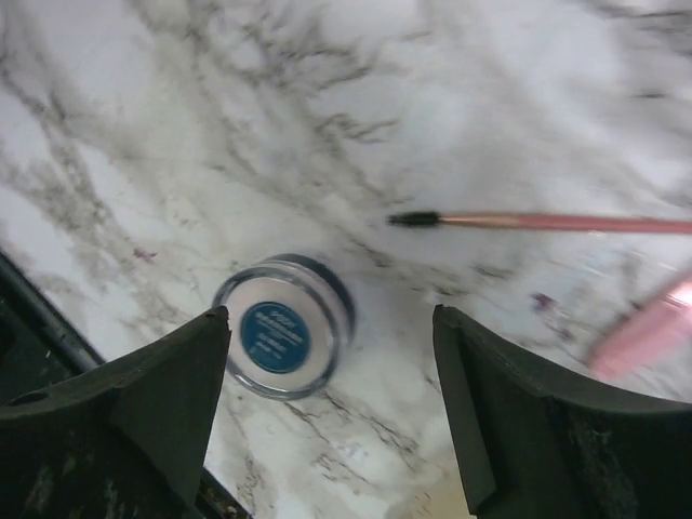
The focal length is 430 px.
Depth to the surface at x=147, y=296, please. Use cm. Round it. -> 24 cm
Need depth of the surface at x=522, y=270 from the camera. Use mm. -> 176 mm
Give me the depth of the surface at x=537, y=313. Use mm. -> 178 mm
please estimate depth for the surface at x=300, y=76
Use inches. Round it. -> 7 in
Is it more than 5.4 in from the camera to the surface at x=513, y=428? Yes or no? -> no
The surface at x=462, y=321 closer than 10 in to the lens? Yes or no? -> yes
